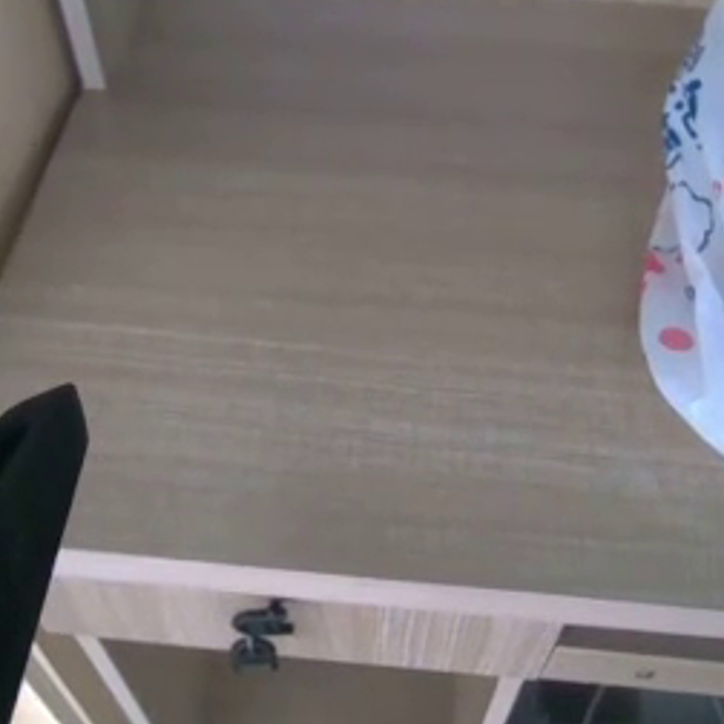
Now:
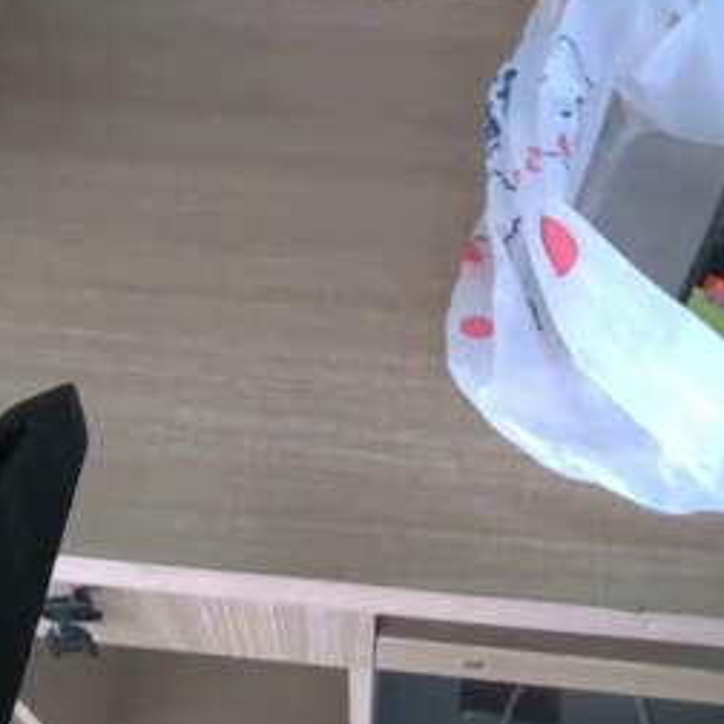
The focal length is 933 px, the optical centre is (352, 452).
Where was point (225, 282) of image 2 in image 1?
[399, 293]
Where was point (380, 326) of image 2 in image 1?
[559, 336]
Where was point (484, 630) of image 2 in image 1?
[670, 641]
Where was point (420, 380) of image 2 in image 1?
[609, 392]
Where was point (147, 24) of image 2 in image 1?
[286, 31]
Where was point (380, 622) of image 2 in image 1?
[567, 632]
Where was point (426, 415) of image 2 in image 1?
[617, 426]
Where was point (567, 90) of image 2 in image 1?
out of view
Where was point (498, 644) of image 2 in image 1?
[679, 655]
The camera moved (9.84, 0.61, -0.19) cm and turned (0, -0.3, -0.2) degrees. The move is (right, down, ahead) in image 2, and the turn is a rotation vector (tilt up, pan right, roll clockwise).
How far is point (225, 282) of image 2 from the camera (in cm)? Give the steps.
Match in image 1: (399, 293)
Lens distortion: small
With the camera's turn undone = (399, 293) rotated by (0, 0.3, 0.2) degrees = (404, 293)
Disparity in x = 404 - 225 = 179 px
Pixels from centre = 404 - 352 = 52 px
Depth = (focal length · move right - pixels from centre · move ahead) / disparity = (933 · 9.84 - 52 · (-0.19)) / 179 = (9180.72 - (-9.88)) / 179 = 9190.6 / 179 = 51.3 cm
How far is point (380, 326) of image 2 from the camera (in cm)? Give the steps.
Match in image 1: (559, 336)
Lens distortion: small
With the camera's turn undone = (559, 336) rotated by (0, 0.3, 0.2) degrees = (565, 337)
Disparity in x = 565 - 380 = 185 px
Pixels from centre = 565 - 352 = 213 px
Depth = (focal length · move right - pixels from centre · move ahead) / disparity = (933 · 9.84 - 213 · (-0.19)) / 185 = (9180.72 - (-40.47)) / 185 = 9221.19 / 185 = 49.8 cm
